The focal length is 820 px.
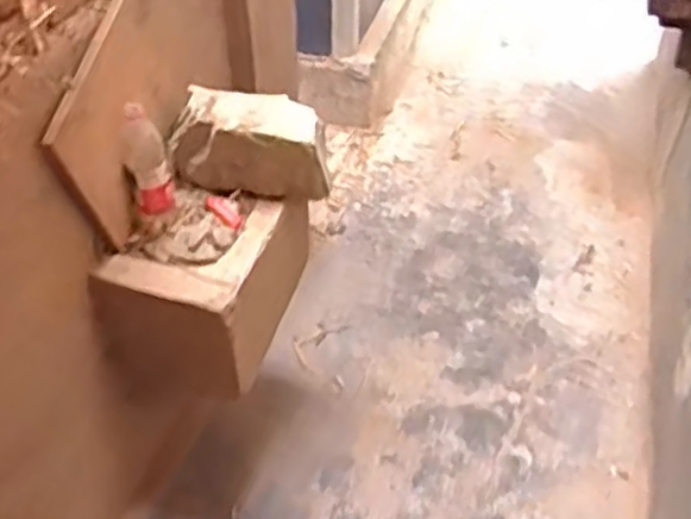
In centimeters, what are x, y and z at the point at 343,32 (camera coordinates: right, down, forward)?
(-0.8, -75.3, 273.3)

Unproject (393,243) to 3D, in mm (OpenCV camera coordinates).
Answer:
(139, -47, 2395)

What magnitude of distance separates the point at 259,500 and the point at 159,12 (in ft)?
3.324

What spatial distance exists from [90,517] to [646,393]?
50.06 inches

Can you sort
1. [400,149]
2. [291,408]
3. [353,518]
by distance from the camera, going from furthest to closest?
1. [400,149]
2. [291,408]
3. [353,518]

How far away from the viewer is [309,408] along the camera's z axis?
77.36 inches

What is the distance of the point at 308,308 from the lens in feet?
7.135

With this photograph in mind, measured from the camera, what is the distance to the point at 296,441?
189.9cm

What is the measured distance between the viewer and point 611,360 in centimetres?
204.9

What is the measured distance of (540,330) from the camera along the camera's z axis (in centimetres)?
214.8

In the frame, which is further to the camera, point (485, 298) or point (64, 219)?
point (485, 298)

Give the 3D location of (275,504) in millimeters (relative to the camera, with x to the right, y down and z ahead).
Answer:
(-150, 524, 1752)

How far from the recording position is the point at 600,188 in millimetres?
2587

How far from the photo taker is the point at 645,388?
77.15 inches

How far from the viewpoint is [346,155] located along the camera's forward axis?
9.097ft

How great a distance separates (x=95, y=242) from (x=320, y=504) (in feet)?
2.518

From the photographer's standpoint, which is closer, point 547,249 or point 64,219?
point 64,219

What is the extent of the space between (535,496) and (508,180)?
1177mm

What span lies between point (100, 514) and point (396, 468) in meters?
0.643

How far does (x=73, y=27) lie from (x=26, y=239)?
12.75 inches

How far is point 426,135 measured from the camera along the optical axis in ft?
9.365

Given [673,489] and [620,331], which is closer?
[673,489]

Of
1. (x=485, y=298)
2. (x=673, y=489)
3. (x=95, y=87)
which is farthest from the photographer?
(x=485, y=298)
